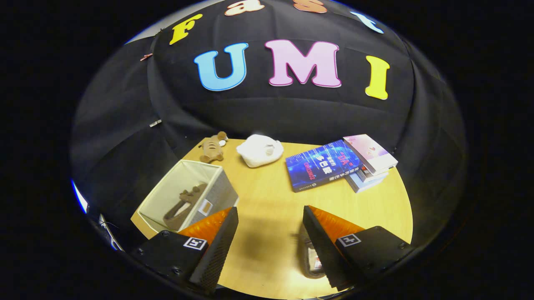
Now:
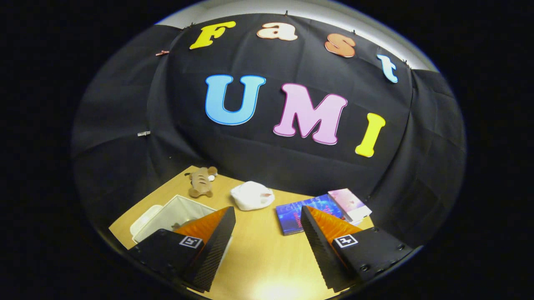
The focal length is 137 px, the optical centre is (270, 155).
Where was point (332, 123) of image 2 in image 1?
[329, 66]
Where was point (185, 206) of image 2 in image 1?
[189, 169]
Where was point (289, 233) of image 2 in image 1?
[299, 187]
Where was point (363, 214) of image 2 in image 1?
[388, 165]
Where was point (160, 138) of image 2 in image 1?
[172, 122]
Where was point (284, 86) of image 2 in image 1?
[267, 44]
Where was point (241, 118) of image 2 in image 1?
[236, 80]
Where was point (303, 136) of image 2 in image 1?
[302, 82]
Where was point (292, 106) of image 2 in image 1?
[281, 58]
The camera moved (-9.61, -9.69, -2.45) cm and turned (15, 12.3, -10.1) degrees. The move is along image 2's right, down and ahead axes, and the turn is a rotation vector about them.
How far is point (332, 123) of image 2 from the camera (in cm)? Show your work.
In image 1: (329, 66)
Lens distortion: too large to triangulate
Estimated depth ≈ 65.7 cm
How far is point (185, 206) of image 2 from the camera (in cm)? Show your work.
In image 1: (189, 169)
Lens distortion: too large to triangulate
Estimated depth ≈ 36.4 cm
